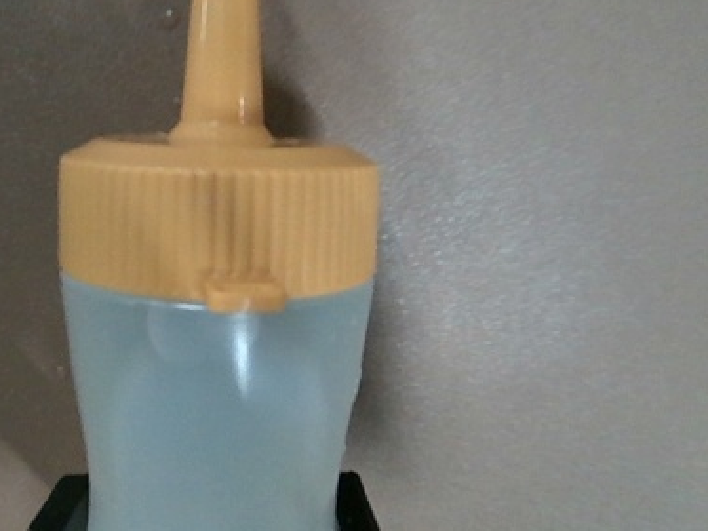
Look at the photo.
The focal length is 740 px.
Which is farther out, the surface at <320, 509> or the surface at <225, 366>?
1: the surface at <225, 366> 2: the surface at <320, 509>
2
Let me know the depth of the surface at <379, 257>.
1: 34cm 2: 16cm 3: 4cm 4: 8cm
2
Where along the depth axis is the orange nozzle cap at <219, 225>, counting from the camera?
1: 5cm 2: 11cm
2
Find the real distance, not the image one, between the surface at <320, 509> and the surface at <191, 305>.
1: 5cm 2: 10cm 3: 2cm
1
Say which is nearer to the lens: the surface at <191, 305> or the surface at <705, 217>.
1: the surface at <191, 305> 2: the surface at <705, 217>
1
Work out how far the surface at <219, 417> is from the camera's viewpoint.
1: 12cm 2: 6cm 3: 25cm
1
